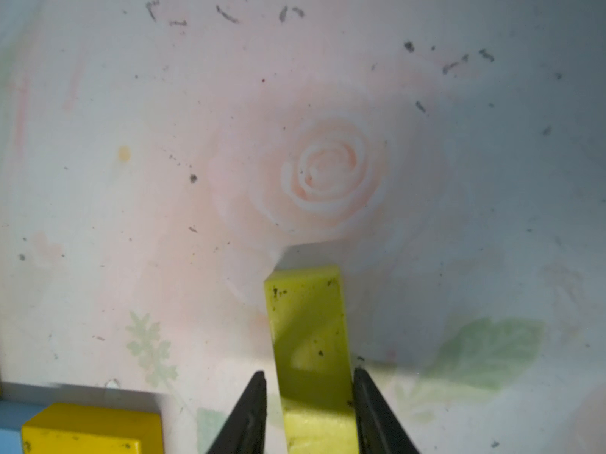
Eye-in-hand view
Are the gripper and the yellow-green block seen at (306, 314) aligned to within 4 centimetres?
A. Yes B. No
Answer: A
